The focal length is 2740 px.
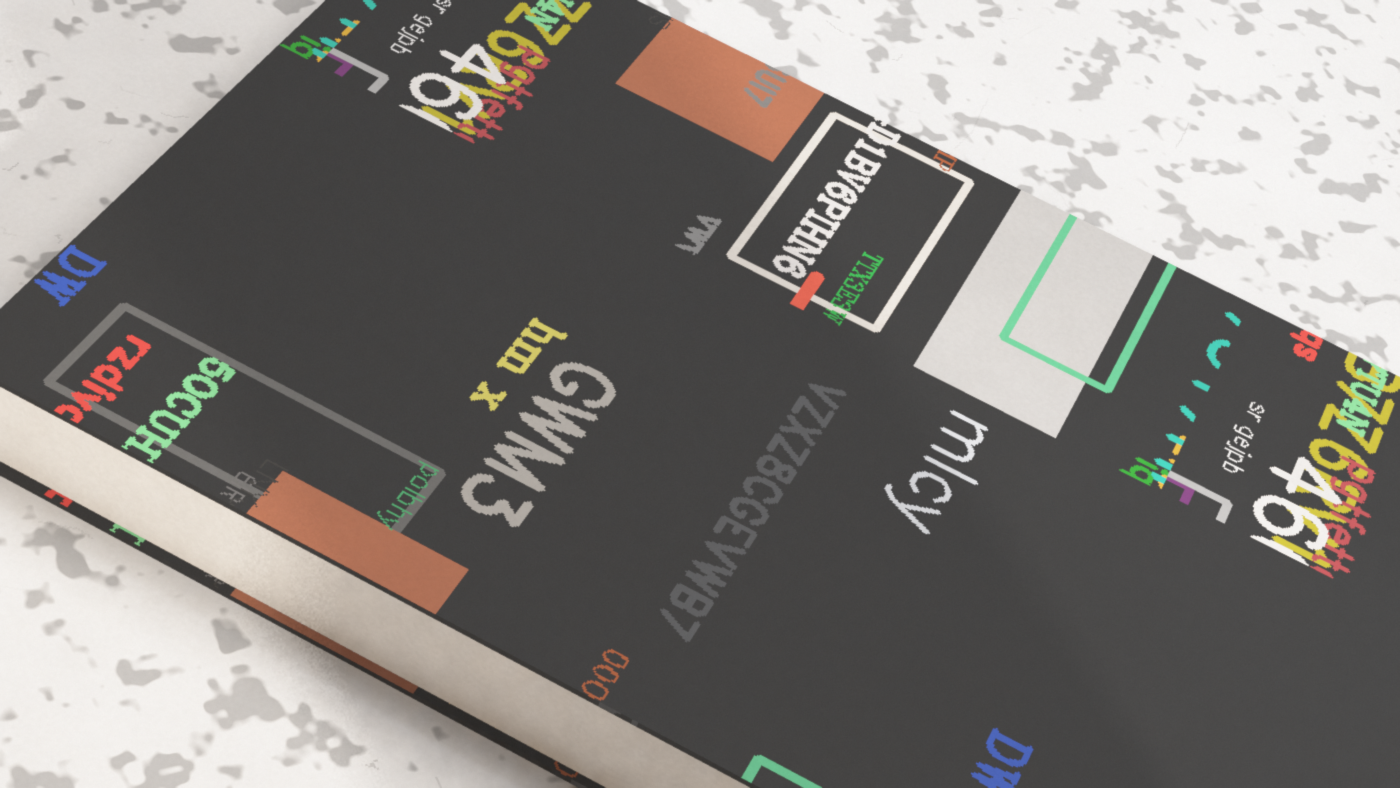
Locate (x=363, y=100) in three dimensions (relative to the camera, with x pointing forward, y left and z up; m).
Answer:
(0.424, 0.052, 0.046)

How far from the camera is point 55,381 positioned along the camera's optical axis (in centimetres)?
36.9

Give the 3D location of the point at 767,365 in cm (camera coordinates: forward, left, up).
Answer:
(40.6, -1.0, 0.4)

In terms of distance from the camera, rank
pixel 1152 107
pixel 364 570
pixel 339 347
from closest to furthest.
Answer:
pixel 364 570
pixel 339 347
pixel 1152 107

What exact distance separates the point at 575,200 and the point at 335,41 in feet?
0.157

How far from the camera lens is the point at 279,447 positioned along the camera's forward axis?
0.371 metres

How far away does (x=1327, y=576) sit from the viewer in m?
0.404

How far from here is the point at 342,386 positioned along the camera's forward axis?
0.382 meters

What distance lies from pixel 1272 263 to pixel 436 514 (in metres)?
0.181

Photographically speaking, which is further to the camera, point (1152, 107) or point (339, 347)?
point (1152, 107)

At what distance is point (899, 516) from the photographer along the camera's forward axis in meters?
0.391

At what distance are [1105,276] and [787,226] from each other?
0.174 ft

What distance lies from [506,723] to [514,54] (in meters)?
0.123

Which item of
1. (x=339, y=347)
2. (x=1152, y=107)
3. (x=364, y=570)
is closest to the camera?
(x=364, y=570)

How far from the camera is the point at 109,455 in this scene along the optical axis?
369 mm

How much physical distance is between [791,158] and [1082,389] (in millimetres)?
61

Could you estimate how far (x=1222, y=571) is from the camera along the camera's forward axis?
399mm

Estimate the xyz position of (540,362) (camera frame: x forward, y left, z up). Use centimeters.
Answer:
(39.4, 2.3, 0.5)

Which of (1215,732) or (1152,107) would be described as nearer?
(1215,732)

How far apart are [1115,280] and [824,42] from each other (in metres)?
0.084

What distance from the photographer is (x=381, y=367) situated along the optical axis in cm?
38.6

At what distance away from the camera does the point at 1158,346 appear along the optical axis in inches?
16.96

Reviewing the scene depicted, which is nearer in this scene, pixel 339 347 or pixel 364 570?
pixel 364 570
